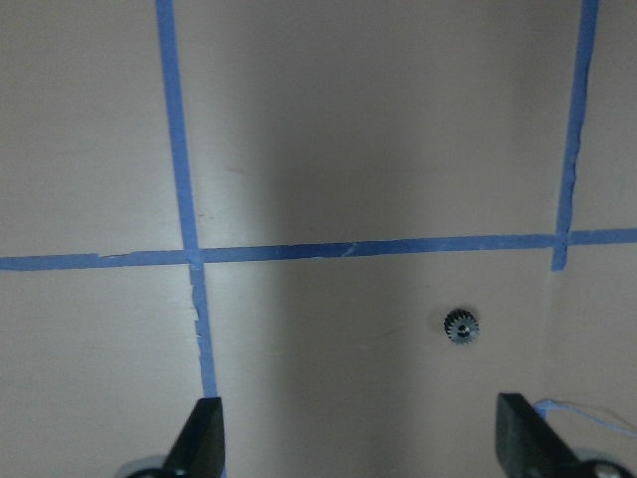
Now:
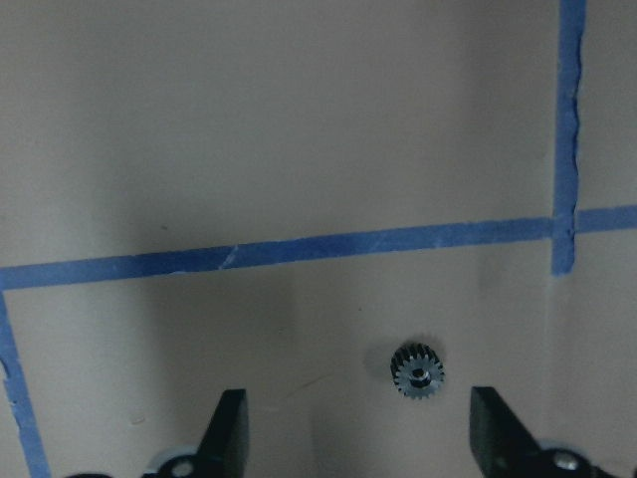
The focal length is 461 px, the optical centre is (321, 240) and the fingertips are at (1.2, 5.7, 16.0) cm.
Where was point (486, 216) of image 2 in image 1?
[513, 232]
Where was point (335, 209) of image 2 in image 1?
[418, 222]
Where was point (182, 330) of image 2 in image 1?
[313, 294]
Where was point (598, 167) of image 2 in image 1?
[586, 204]
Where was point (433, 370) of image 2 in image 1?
[472, 326]
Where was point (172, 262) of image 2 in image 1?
[313, 250]
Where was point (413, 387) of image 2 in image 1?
[459, 336]
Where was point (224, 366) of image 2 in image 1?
[336, 318]
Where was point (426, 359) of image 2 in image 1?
[468, 319]
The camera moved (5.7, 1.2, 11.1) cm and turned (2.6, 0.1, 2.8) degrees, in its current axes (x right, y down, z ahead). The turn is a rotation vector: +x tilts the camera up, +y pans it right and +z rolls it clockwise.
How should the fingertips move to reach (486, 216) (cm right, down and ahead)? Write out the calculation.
Match in image 1: (513, 232)
Lens distortion: small
Corrected for the turn = (513, 232) rotated by (-2.6, -0.1, -2.8) degrees = (512, 244)
Disparity in y = 244 - 216 = 28 px
Pixels from centre = 244 - 240 = 4 px
Depth = (focal length · move down - pixels from centre · move ahead) / disparity = (461 · 1.2 - 4 · 11.1) / 28 = (553.2 - 44.4) / 28 = 508.8 / 28 = 18.2 cm
Right of the camera = (x - centre x) · depth / focal length = (486 - 321) · 18.2 / 461 = 6.5 cm
Down from the camera = (y - centre y) · depth / focal length = (216 - 240) · 18.2 / 461 = -0.9 cm
From the fingertips = (right, down, depth) - fingertips = (6.5, -0.9, 18.2) - (1.2, 5.7, 16.0) = (5.3, -6.6, 2.2) cm
Between the fingers? no
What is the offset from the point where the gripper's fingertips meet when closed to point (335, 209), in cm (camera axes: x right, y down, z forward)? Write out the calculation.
Match in image 1: (418, 222)
Lens distortion: small
Corrected for the turn = (418, 222) rotated by (-2.6, -0.1, -2.8) degrees = (417, 238)
Disparity in x = 417 - 335 = 82 px
Pixels from centre = 417 - 321 = 96 px
Depth = (focal length · move right - pixels from centre · move ahead) / disparity = (461 · 5.7 - 96 · 11.1) / 82 = (2627.7 - 1065.6) / 82 = 1562.1 / 82 = 19.0 cm
Right of the camera = (x - centre x) · depth / focal length = (335 - 321) · 19.0 / 461 = 0.6 cm
Down from the camera = (y - centre y) · depth / focal length = (209 - 240) · 19.0 / 461 = -1.3 cm
From the fingertips = (right, down, depth) - fingertips = (0.6, -1.3, 19.0) - (1.2, 5.7, 16.0) = (-0.6, -7.0, 3.0) cm
Between the fingers? no
